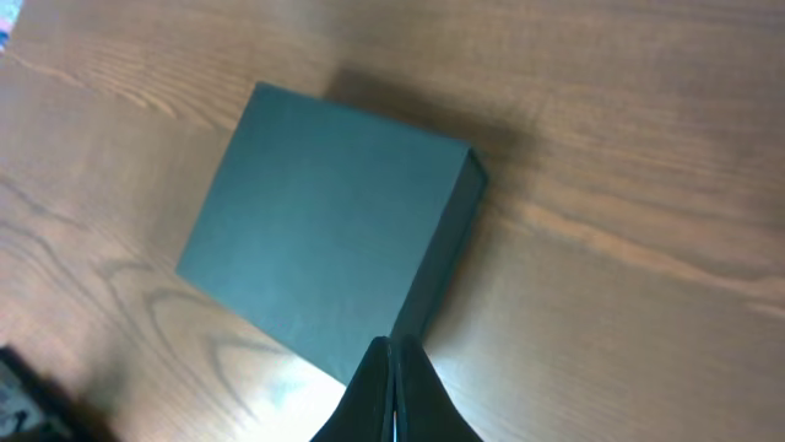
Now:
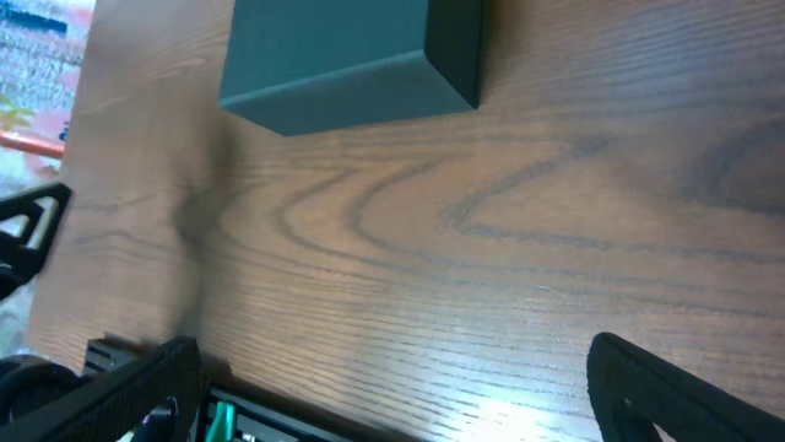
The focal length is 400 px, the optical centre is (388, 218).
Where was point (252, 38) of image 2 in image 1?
[221, 231]
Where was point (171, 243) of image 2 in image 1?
[98, 295]
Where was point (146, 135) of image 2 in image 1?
[92, 153]
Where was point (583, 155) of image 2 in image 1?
out of view
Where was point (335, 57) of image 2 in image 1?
[290, 329]
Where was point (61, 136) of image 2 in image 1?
out of view
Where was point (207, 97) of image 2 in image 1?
[168, 163]
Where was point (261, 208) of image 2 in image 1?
[196, 325]
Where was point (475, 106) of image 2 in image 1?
hidden
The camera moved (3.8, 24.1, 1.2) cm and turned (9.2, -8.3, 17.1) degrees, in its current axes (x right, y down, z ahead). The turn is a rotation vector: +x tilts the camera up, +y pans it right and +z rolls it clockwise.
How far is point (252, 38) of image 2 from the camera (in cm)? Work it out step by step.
Match in image 1: (221, 231)
Lens distortion: small
Corrected for the turn = (221, 231) rotated by (-9.2, 8.3, -17.1) degrees = (302, 333)
Shift in y = 333 - 38 = 295 px
Pixels from centre = 333 - 218 = 115 px
Depth = (focal length * move down - pixels from centre * move ahead) / shift = (400 * 24.1 - 115 * 1.2) / 295 = (9640 - 138) / 295 = 9502 / 295 = 32.2 cm
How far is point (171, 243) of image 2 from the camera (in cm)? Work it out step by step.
Match in image 1: (98, 295)
Lens distortion: small
Corrected for the turn = (98, 295) rotated by (-9.2, 8.3, -17.1) degrees = (207, 427)
Shift in y = 427 - 243 = 184 px
Pixels from centre = 427 - 218 = 209 px
Depth = (focal length * move down - pixels from centre * move ahead) / shift = (400 * 24.1 - 209 * 1.2) / 184 = (9640 - 250.8) / 184 = 9389.2 / 184 = 51.0 cm
